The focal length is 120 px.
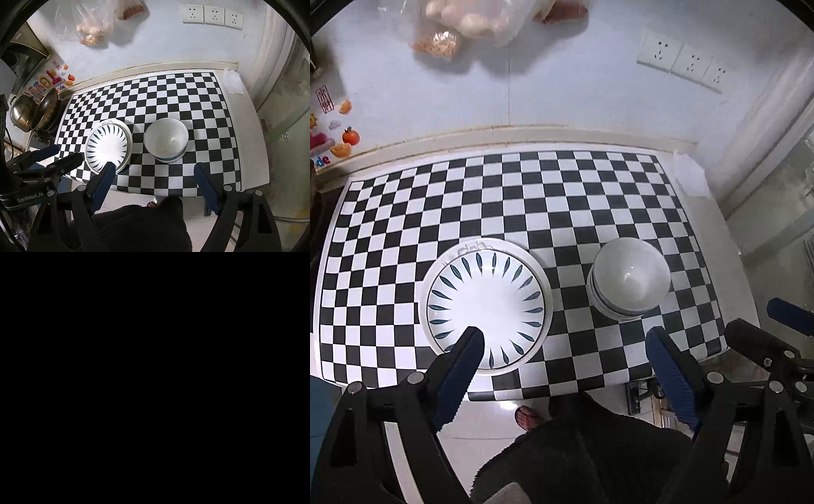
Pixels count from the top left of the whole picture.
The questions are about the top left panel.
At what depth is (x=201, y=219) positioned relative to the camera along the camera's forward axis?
828mm

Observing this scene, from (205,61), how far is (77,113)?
2.403 feet

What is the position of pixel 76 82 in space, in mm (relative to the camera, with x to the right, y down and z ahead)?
(-524, -334, 629)

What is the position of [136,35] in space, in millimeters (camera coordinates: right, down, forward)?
(-74, -409, 383)

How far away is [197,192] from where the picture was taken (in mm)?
306

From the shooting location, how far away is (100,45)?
0.411 meters

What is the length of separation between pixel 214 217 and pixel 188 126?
1.022 m

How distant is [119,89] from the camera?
1.835ft

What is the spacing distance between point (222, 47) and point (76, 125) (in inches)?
32.37

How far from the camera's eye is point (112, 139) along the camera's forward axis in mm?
414

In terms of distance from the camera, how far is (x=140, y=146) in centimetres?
40.9

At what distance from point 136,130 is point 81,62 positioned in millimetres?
513

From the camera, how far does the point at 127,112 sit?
48.5 cm

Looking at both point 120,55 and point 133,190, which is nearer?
point 133,190

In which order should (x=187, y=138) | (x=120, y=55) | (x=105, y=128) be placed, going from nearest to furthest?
(x=187, y=138) → (x=105, y=128) → (x=120, y=55)

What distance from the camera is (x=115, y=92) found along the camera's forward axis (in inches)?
21.98

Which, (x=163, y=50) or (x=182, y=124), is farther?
(x=163, y=50)

